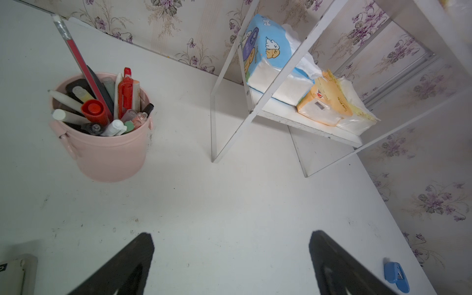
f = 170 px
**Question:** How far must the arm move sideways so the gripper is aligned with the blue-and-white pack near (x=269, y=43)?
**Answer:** right 5.3cm

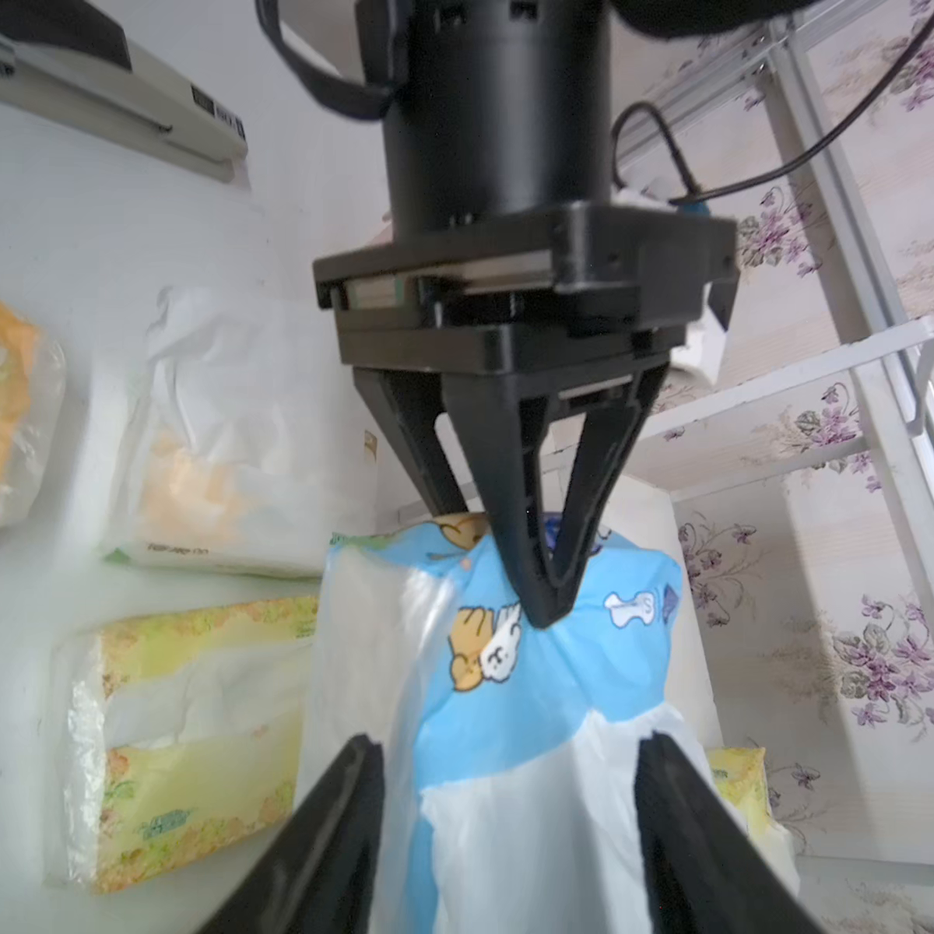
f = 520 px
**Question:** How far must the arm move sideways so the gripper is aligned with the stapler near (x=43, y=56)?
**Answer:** left 23.9cm

